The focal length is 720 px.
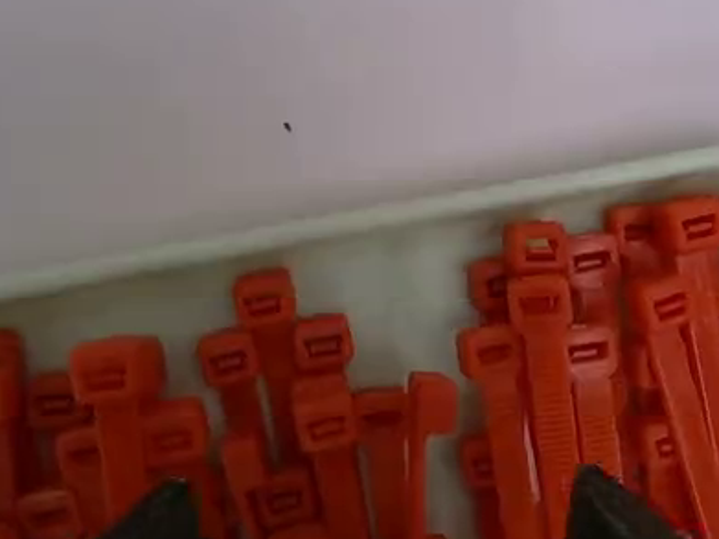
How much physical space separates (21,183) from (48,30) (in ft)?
0.083

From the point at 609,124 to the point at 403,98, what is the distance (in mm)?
37

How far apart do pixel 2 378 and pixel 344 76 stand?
71 millimetres

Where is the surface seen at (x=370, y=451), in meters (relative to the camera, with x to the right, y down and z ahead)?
(0.002, 0.029, 0.117)

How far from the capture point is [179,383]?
11.7 centimetres

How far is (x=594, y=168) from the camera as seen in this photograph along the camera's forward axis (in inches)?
4.92

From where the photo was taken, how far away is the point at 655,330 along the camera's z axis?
0.368 ft

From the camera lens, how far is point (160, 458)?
107 millimetres

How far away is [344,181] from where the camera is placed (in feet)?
0.399

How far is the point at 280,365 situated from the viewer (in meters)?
0.116

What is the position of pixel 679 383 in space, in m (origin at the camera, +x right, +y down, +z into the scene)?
(0.052, 0.019, 0.115)

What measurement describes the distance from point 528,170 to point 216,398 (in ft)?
0.214

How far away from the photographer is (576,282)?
0.117 metres

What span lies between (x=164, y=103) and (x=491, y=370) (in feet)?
0.227

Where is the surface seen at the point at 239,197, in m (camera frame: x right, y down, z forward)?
(-0.020, -0.012, 0.120)

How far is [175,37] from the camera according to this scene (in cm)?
11.9

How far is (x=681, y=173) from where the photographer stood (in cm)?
11.6

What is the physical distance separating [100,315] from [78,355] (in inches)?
0.60
